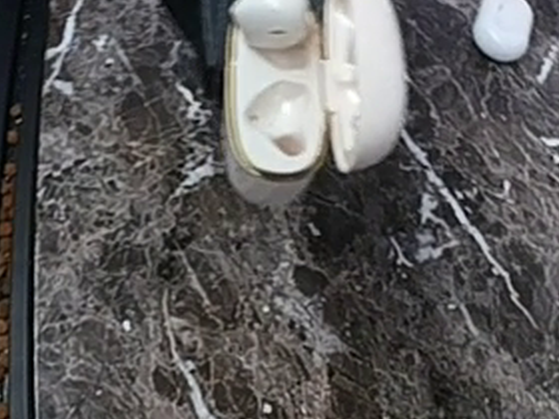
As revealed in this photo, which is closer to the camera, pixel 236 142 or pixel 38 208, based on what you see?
pixel 236 142

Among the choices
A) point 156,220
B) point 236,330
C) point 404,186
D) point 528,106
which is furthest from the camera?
point 528,106

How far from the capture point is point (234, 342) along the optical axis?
0.30m

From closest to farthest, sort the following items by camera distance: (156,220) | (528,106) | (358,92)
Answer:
(358,92) → (156,220) → (528,106)

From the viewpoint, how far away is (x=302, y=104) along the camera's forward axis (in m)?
0.16

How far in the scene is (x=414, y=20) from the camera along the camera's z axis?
44.8 centimetres

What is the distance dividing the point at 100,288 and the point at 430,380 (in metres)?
0.16

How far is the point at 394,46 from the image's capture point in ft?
0.49

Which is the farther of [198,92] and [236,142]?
[198,92]

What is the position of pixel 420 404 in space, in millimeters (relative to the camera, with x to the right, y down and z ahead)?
(64, 90, 302)

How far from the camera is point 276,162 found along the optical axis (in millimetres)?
154

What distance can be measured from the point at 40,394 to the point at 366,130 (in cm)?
19.8

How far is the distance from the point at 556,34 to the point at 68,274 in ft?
1.25

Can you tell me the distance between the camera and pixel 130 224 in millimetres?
324

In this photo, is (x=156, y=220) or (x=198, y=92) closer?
(x=156, y=220)

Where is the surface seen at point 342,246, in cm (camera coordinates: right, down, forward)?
(3.1, 1.9, 34.1)

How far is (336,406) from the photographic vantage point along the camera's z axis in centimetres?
29.4

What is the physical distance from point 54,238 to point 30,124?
71 mm

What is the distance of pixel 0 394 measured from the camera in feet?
0.90

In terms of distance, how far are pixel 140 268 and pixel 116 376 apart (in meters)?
0.05

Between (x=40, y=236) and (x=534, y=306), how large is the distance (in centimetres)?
24.9

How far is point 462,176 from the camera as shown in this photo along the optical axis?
1.247 ft

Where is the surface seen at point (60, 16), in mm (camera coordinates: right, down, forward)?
(-133, -115, 389)
